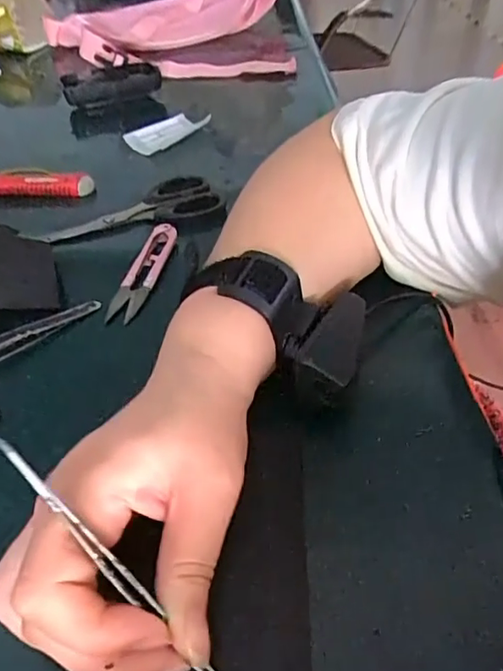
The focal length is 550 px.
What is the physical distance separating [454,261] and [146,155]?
0.359 meters

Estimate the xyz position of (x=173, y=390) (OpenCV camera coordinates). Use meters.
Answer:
(-0.033, 0.024, 0.229)

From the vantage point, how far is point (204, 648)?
0.583 ft

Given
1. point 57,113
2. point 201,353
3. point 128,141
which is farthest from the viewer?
point 57,113

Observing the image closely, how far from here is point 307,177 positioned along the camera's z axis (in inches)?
13.11

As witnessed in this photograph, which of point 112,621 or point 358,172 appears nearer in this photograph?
point 112,621

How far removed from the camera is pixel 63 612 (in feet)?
0.531

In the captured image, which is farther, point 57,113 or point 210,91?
point 210,91

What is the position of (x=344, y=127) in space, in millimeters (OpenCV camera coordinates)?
(55, -123, 336)

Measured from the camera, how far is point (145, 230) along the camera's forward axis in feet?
1.467

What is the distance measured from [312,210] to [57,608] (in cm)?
24.6

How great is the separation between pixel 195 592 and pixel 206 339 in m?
0.113

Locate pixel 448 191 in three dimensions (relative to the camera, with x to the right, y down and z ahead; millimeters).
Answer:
(105, -76, 295)

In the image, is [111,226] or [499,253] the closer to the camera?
[499,253]

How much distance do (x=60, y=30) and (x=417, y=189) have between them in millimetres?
642

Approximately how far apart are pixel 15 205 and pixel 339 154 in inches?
12.03

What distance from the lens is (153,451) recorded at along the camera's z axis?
0.651ft

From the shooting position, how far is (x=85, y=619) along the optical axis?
16.3 cm

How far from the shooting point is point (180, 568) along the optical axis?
0.619 feet

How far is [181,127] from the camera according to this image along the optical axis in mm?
576

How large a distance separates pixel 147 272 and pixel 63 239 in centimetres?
8.2

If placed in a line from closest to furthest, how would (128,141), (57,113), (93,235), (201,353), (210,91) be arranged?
1. (201,353)
2. (93,235)
3. (128,141)
4. (57,113)
5. (210,91)

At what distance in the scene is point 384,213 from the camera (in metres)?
0.319
